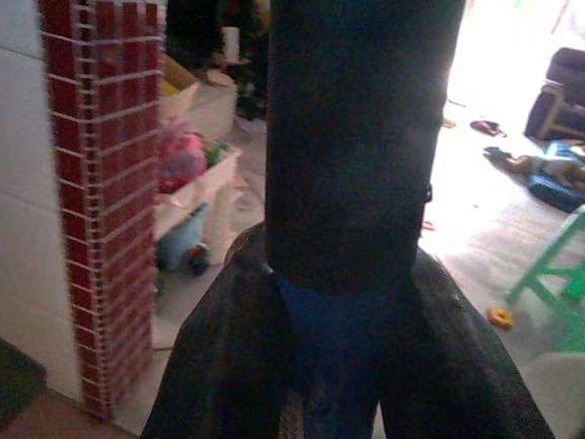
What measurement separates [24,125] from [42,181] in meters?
0.086

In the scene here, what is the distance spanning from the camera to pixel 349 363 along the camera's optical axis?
0.070 metres

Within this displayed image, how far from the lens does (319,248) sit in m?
0.062

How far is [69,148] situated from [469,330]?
0.620 meters

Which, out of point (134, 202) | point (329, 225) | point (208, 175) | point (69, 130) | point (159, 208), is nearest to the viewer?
point (329, 225)

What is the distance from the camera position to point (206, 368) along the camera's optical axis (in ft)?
0.186

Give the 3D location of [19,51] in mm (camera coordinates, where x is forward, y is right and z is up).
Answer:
(531, -358, 220)

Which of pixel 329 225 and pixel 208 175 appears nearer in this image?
pixel 329 225

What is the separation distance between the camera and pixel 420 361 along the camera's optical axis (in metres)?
0.061

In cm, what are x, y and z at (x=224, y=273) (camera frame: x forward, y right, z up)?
(6.9, -1.1, -0.9)

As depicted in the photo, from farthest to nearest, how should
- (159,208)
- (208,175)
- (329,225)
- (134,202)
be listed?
1. (208,175)
2. (159,208)
3. (134,202)
4. (329,225)

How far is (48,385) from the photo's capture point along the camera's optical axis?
902 millimetres

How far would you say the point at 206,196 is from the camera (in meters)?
1.092

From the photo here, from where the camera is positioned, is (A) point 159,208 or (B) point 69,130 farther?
(A) point 159,208

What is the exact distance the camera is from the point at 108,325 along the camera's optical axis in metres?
0.746

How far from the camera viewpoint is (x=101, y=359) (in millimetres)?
770

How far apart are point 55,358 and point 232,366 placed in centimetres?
96.0

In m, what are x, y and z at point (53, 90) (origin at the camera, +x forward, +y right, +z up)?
(0.534, -0.315, 0.170)

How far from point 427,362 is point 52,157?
0.654 metres

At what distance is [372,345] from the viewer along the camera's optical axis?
69 mm

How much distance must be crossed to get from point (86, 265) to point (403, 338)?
695mm

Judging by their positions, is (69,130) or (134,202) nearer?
(69,130)
